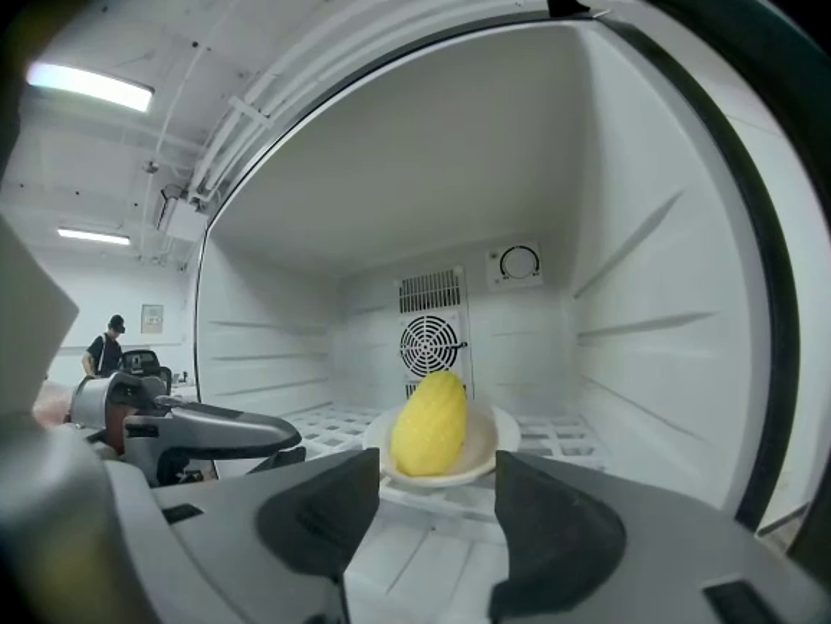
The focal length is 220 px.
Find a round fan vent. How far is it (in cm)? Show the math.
Location: (432, 345)
Endpoints: (402, 358), (455, 332)
Size in the image = sqrt((455 - 402)**2 + (358 - 332)**2) = 59 px
True size ~ 8.0 cm
Depth = focal length * true size / size in the image = 220 * 8.0 / 59 = 29.8 cm
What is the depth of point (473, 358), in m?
0.262
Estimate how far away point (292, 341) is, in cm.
27.6
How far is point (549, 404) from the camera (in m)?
0.228
